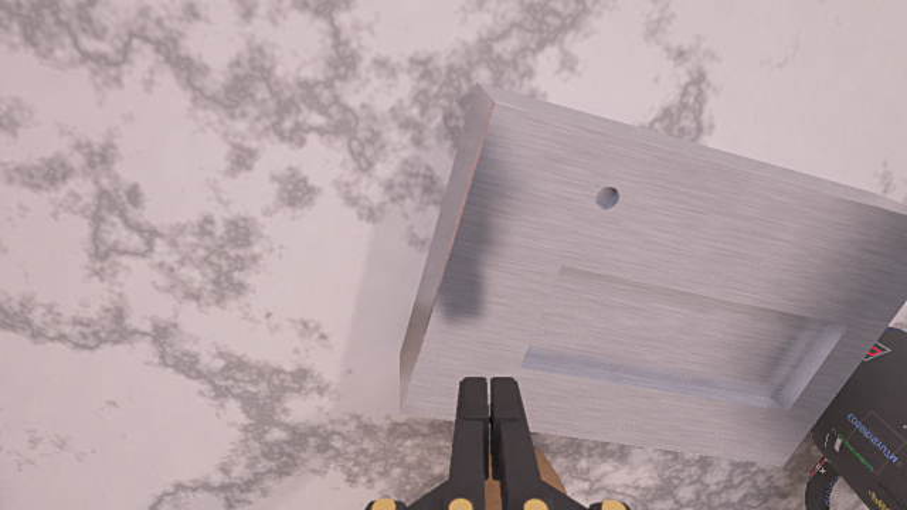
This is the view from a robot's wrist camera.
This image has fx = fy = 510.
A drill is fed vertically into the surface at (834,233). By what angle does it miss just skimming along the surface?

90°

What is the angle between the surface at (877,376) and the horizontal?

86°

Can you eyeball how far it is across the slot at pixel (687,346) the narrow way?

4 centimeters

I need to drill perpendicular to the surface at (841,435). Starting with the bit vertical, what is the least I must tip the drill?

87°

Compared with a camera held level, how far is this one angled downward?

63°

